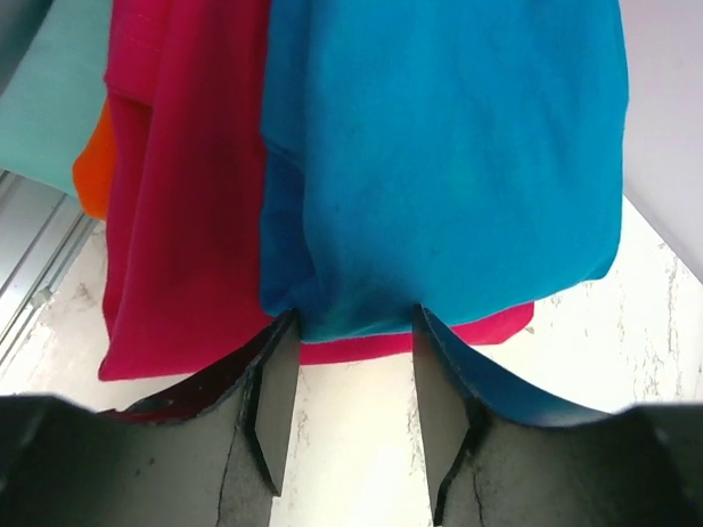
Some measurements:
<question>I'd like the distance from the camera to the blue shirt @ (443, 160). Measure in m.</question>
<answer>0.146 m</answer>
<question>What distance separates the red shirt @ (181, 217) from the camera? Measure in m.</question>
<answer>0.147 m</answer>
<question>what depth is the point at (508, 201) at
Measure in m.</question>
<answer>0.162 m</answer>
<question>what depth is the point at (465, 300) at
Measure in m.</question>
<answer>0.159 m</answer>
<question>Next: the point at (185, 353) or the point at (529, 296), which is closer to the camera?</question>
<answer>the point at (185, 353)</answer>
